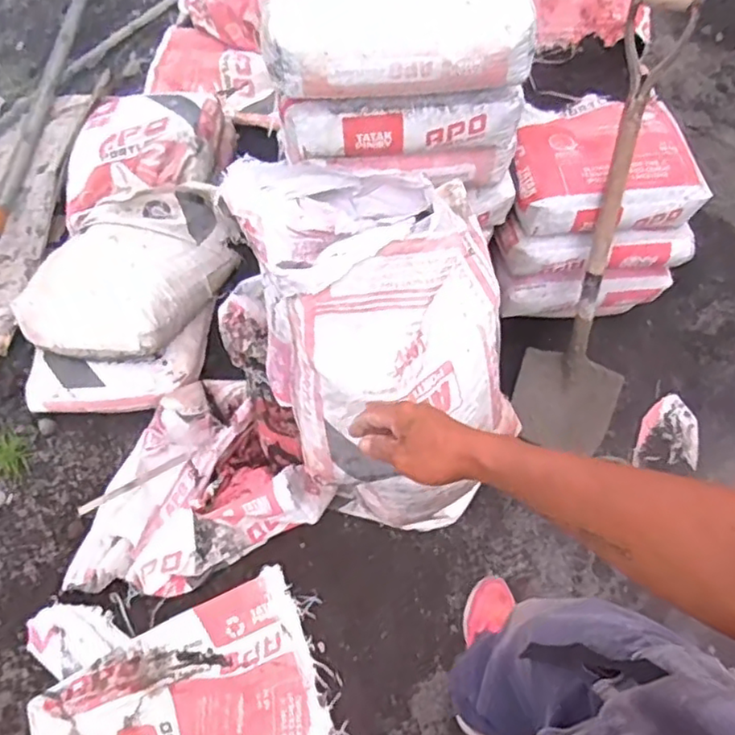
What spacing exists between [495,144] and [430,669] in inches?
37.47

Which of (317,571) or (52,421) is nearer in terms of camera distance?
(317,571)

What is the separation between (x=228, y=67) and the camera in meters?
1.75

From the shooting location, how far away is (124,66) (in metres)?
1.83

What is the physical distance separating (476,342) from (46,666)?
1010 millimetres

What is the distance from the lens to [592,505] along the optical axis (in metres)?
0.44

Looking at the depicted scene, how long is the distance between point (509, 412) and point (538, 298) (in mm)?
242

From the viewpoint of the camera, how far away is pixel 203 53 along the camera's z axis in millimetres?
1763

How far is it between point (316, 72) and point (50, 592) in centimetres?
113.3

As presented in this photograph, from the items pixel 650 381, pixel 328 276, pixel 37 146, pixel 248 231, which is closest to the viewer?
pixel 328 276

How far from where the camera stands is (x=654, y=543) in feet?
1.31

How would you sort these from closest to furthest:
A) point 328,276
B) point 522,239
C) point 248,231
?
1. point 328,276
2. point 248,231
3. point 522,239

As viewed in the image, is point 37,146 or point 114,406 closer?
point 114,406

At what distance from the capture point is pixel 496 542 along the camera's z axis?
4.213 ft

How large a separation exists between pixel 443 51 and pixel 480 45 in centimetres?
5.0

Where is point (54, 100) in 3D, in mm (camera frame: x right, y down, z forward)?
(-850, -728, 1726)

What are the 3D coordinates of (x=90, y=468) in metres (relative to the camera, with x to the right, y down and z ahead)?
(-0.599, 0.219, 1.402)

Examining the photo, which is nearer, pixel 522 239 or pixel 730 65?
pixel 522 239

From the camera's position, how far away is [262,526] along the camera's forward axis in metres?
1.30

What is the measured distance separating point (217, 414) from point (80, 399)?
0.30m

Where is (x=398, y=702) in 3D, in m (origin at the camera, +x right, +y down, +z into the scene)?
(0.057, 0.614, 1.184)

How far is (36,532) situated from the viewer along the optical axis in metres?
1.35

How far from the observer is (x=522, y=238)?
1.20 metres
